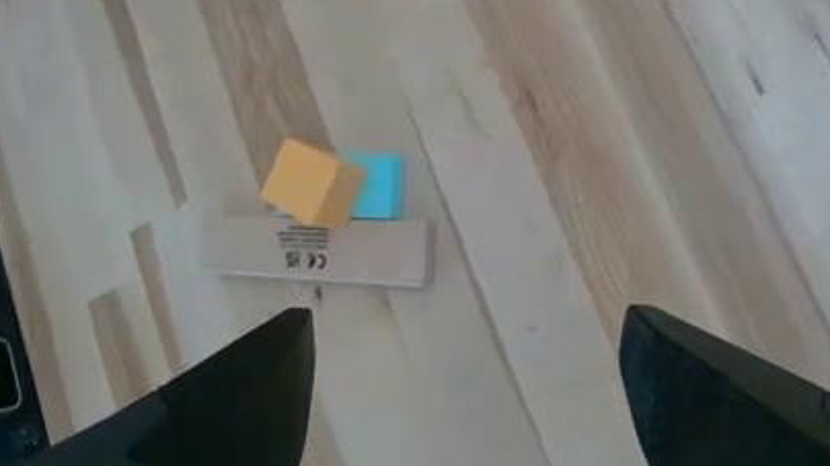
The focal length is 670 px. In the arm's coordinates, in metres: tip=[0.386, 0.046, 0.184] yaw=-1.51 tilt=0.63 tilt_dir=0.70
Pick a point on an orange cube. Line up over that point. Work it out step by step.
Orange cube: pixel (305, 179)
Where the gripper would land: (610, 322)
Gap right in the image ≈ -0.120 m
Gap up in the image ≈ 0.060 m
Image right, in the arm's axes = (cos(yaw), sin(yaw)) = (cos(-1.51), sin(-1.51)) = (0.061, -0.998)
Image up, in the arm's axes = (-sin(yaw), cos(yaw)) = (0.998, 0.061)
Move = gap right × image right + gap up × image up = -0.120 × (0.061, -0.998) + 0.060 × (0.998, 0.061) = (0.053, 0.123) m
Goal = tip + move = (0.386, 0.046) + (0.053, 0.123) = (0.439, 0.169) m
Distance to move = √(0.053² + 0.123²) = 0.134 m
Lined up before moving (within 0.02 m)? 0.134 ≥ 0.02, so no
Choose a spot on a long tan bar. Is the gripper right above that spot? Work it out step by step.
Long tan bar: pixel (315, 253)
Where the gripper would land: (610, 322)
Gap right in the image ≈ -0.133 m
Gap up in the image ≈ 0.031 m
Image right, in the arm's axes = (cos(yaw), sin(yaw)) = (cos(-1.51), sin(-1.51)) = (0.061, -0.998)
Image up, in the arm's axes = (-sin(yaw), cos(yaw)) = (0.998, 0.061)
Move = gap right × image right + gap up × image up = -0.133 × (0.061, -0.998) + 0.031 × (0.998, 0.061) = (0.023, 0.135) m
Goal = tip + move = (0.386, 0.046) + (0.023, 0.135) = (0.409, 0.181) m
Distance to move = √(0.023² + 0.135²) = 0.137 m
Lined up (within 0.02 m)? 0.137 ≥ 0.02, so no
